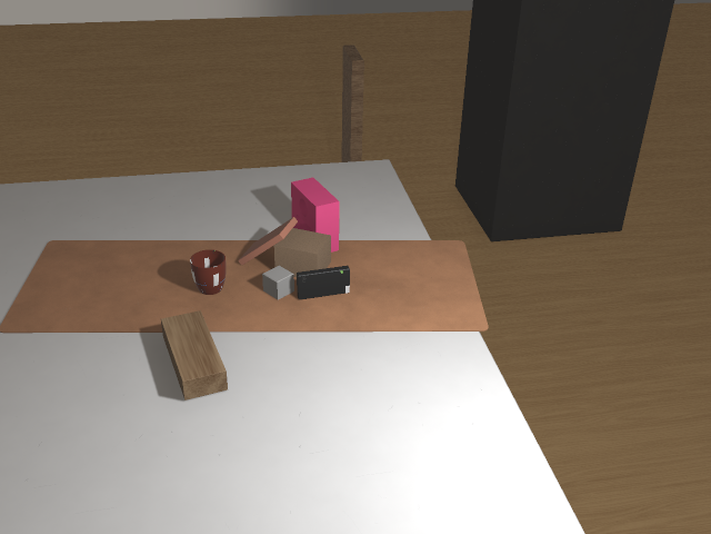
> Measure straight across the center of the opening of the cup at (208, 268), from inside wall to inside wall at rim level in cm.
Roughly 4.4 cm
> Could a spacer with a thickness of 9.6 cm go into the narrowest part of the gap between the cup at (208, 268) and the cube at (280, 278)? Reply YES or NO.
NO
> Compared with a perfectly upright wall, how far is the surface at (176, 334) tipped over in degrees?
Roughly 90 degrees
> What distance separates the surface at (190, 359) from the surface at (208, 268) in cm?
Roughly 16.7 cm
